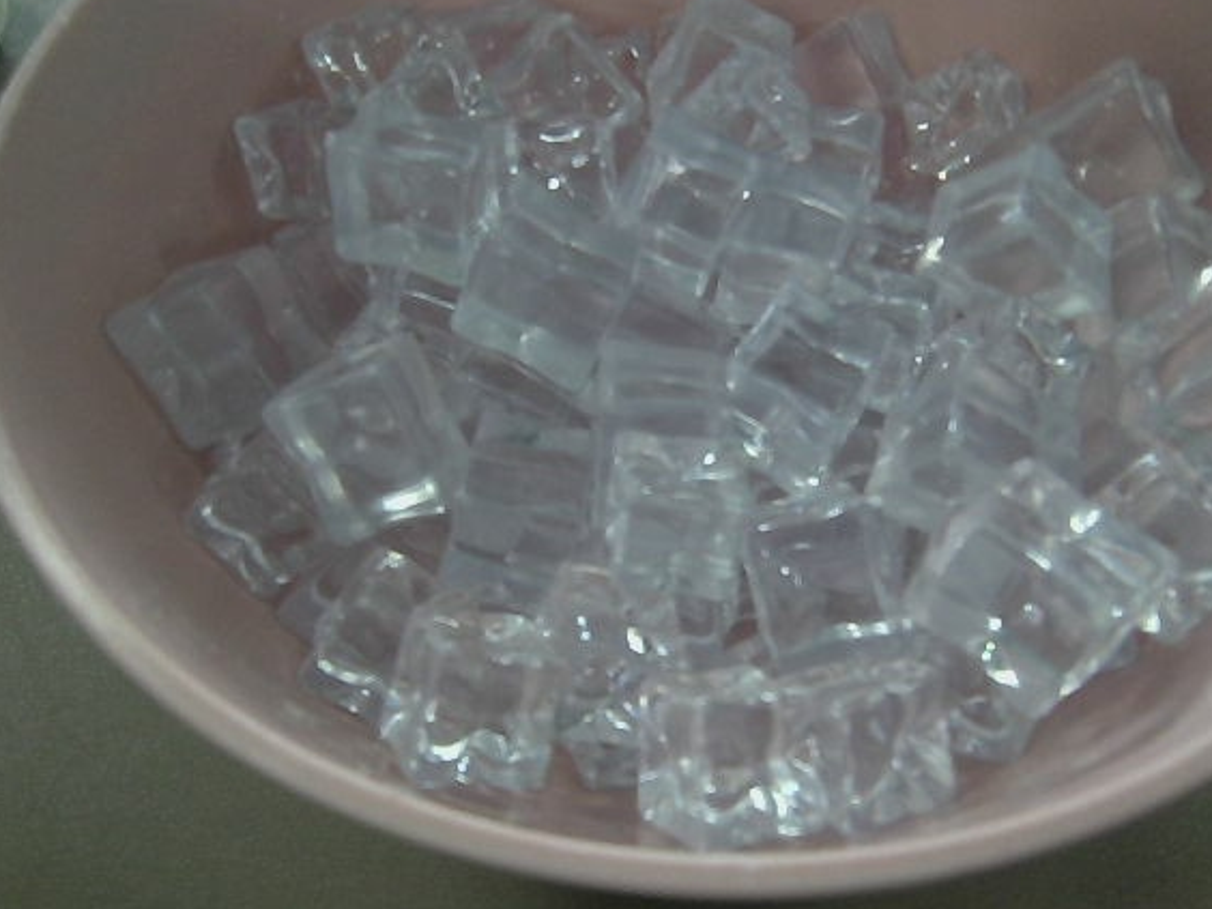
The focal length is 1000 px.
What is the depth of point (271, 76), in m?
0.181
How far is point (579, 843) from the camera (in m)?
0.096
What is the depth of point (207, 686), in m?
0.100
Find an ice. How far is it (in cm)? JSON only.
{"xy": [366, 428], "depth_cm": 15.9}
